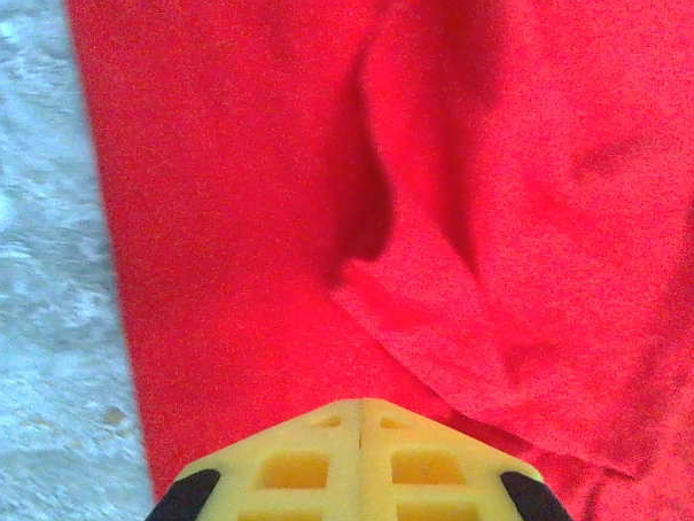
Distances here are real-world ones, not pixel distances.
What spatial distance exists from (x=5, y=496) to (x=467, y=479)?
0.116m

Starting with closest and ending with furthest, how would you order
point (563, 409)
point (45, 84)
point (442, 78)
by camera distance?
point (45, 84)
point (442, 78)
point (563, 409)

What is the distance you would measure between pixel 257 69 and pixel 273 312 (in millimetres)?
69

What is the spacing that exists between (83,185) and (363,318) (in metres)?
0.084

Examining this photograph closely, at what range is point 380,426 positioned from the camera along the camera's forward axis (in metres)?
0.077

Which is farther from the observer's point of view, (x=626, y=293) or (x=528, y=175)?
(x=626, y=293)

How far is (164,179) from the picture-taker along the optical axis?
11.9cm

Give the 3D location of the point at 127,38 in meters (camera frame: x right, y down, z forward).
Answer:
(-0.056, -0.057, 0.114)

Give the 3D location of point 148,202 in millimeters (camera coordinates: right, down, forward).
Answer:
(-52, -15, 118)

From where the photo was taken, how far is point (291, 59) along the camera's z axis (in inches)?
5.09

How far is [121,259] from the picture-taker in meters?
0.117

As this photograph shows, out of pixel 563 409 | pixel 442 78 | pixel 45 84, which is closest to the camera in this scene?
pixel 45 84

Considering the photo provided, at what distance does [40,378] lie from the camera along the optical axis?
0.370 ft

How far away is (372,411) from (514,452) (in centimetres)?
11.1

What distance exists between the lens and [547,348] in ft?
0.559

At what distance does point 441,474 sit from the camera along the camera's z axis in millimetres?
72

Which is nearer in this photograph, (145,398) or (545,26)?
(145,398)

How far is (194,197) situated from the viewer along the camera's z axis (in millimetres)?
122

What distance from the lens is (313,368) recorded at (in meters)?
0.134

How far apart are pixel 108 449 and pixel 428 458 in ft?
0.303

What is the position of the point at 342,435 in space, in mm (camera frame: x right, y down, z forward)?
(-1, 29, 74)

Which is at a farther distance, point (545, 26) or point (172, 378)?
point (545, 26)
